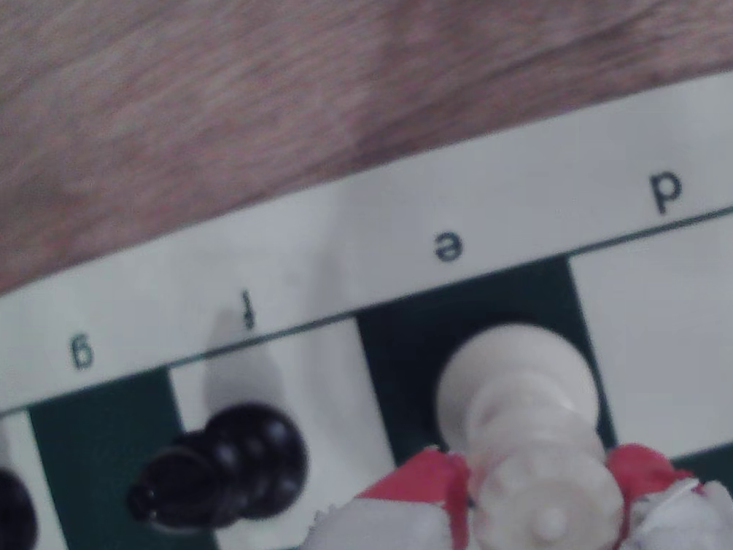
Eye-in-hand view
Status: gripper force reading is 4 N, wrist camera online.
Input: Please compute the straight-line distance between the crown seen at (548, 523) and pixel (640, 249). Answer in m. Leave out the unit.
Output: 0.060
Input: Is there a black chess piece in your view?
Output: Yes, there is.
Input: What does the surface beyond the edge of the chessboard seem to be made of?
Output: Wood or wood-look material
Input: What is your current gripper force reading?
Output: The gripper force reading is 4 N.
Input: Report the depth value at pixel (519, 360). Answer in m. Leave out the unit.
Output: 0.135
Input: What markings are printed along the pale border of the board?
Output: The border is marked with the dark lowercase letters d, e, f and g, which appear upside down.
